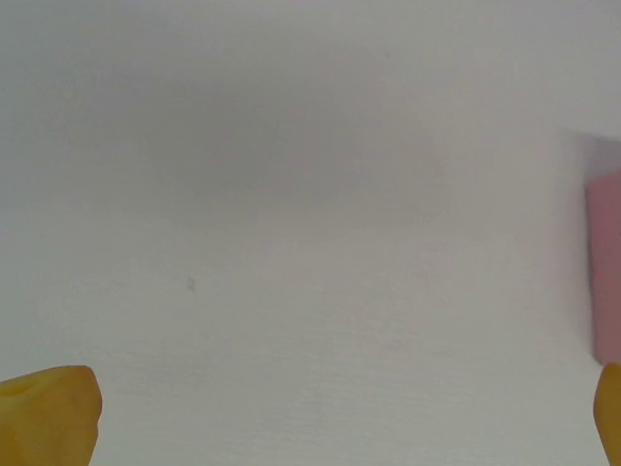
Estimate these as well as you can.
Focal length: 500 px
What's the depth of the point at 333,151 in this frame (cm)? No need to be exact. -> About 25 centimetres.
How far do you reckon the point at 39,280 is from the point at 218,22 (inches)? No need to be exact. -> About 6 inches.
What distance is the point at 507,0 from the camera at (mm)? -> About 290 millimetres.
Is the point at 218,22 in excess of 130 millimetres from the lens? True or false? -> True.
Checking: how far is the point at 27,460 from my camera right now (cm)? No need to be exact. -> About 8 centimetres.
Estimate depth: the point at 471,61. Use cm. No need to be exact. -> About 28 centimetres.
